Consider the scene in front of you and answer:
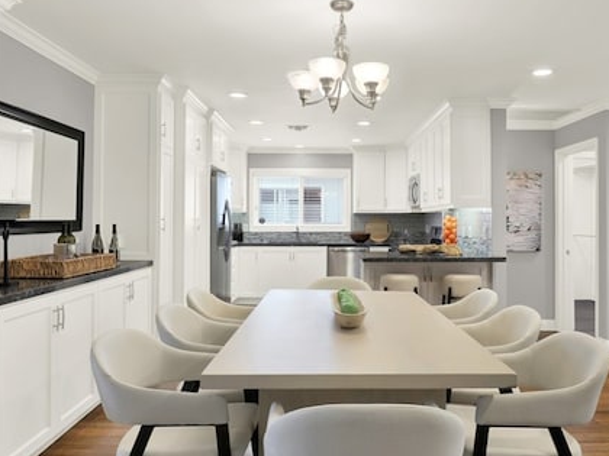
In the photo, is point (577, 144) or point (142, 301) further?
point (577, 144)

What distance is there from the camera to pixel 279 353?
1895mm

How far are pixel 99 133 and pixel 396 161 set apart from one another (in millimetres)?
4817

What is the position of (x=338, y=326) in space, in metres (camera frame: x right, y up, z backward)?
(0.15, -0.43, -2.37)

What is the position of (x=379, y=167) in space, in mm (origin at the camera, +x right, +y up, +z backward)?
(1150, 933, -8304)

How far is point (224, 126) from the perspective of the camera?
6483mm

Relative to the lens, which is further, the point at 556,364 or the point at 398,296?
the point at 398,296

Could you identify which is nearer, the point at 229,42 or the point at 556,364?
the point at 556,364

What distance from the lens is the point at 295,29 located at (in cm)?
323

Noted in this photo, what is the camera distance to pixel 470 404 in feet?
7.71

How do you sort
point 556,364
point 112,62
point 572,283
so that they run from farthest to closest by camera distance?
point 572,283 → point 112,62 → point 556,364

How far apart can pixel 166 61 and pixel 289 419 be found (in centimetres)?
330

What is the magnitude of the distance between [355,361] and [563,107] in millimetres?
4702

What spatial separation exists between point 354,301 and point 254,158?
6633mm

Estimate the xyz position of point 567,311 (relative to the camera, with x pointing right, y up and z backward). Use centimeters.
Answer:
(297, -95, -599)

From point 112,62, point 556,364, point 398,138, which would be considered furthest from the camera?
point 398,138

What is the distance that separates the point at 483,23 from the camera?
10.0 feet

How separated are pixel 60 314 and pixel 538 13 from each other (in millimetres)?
3062

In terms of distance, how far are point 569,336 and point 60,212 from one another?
10.7 ft

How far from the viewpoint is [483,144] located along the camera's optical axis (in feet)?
16.5

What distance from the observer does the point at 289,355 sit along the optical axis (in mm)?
1872

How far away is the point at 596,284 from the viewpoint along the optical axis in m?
5.29

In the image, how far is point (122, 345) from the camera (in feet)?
7.27
